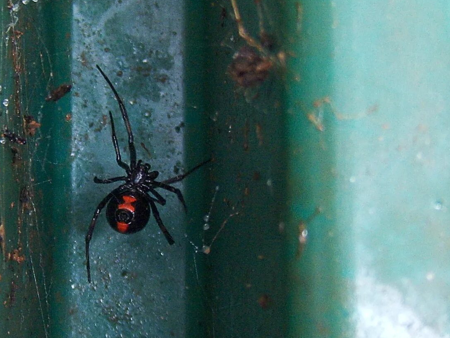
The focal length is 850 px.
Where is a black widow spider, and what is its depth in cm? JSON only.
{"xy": [133, 189], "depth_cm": 17.5}
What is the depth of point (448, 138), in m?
0.128
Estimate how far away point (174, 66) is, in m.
0.179
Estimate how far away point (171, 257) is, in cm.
17.7
